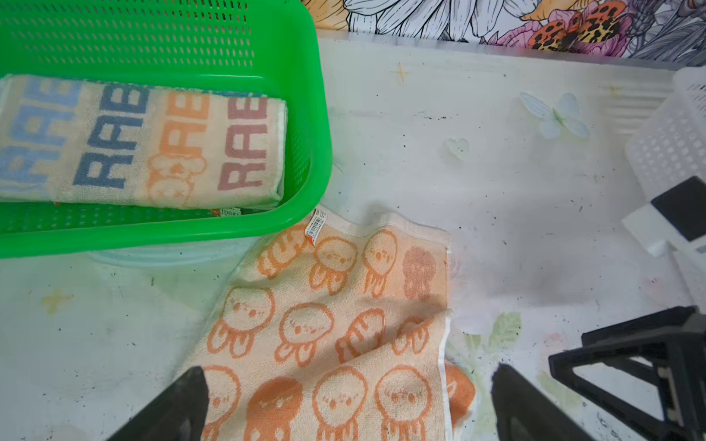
Need depth of the cream towel at pixel (x=127, y=140) from the camera. Report lengths in centimeters.
28.3
How far into the scene is the point at (x=513, y=93), counting from the camera in centimeters?
45.0
So how far away from us is the point at (x=554, y=281) in this picture in centimeters?
35.0
what is distance of the point at (x=678, y=408) to the camera
Report lengths in centimeters.
15.8
Where along the depth axis is the point at (x=414, y=187), counting from the camera in centimeters?
36.4
From the camera, how far is the point at (x=85, y=62) in centimeters?
32.5
